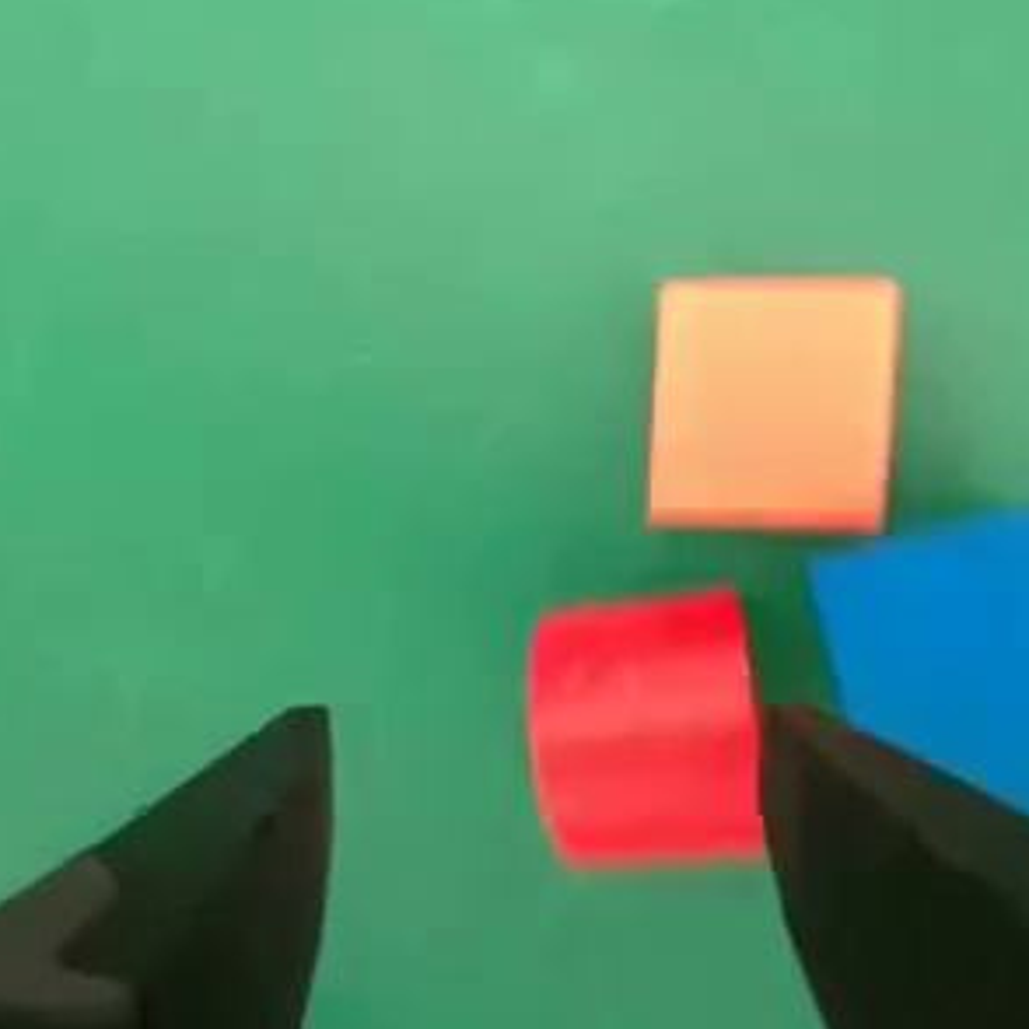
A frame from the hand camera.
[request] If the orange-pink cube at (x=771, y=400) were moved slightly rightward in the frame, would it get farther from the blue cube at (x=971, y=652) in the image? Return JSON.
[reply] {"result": "no"}
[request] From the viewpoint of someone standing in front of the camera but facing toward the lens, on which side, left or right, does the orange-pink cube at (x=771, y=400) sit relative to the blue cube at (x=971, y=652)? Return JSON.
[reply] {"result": "right"}
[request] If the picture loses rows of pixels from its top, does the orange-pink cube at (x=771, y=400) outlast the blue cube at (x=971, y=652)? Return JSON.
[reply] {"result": "no"}
